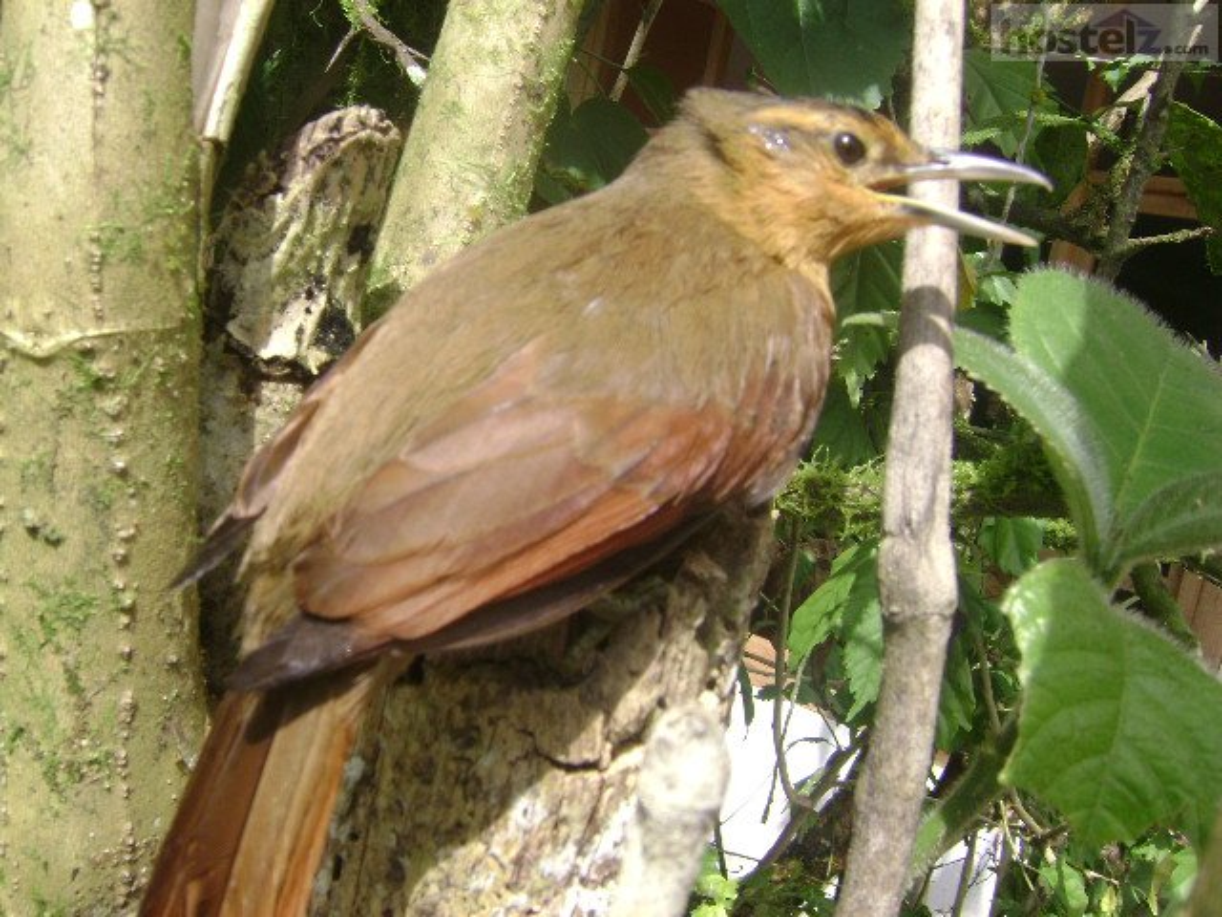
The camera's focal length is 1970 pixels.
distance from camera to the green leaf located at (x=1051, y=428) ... 0.303 m
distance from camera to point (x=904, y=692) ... 0.284 m
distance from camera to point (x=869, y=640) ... 0.427 m
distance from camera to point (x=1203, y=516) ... 0.295 m
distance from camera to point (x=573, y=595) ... 0.303 m
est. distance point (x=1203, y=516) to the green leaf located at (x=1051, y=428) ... 0.026 m
